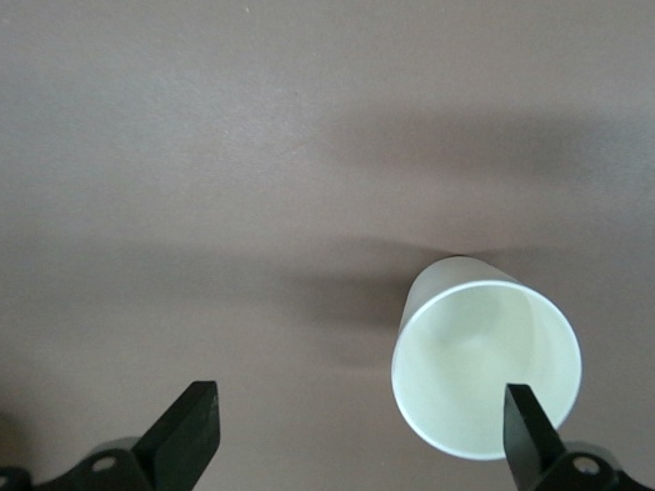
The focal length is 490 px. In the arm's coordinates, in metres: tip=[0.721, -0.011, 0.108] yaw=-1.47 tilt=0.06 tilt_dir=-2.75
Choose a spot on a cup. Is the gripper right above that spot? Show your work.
Cup: at (478, 332)
Spot straight below the gripper: (369, 307)
Error right in the image: about 0.062 m
Error up in the image: about -0.016 m
Image right, in the arm's axes = (cos(yaw), sin(yaw)) = (cos(-1.47), sin(-1.47)) = (0.101, -0.995)
Image up, in the arm's axes = (-sin(yaw), cos(yaw)) = (0.995, 0.101)
Move = error right * image right + error up * image up = 0.062 * (0.101, -0.995) + (-0.016) * (0.995, 0.101) = (-0.010, -0.063) m
Goal = tip + move = (0.721, -0.011) + (-0.010, -0.063) = (0.711, -0.074) m
Distance to move = sqrt((-0.010)^2 + (-0.063)^2) = 0.064 m
Lined up (within 0.02 m)? 0.064 >= 0.02, so no
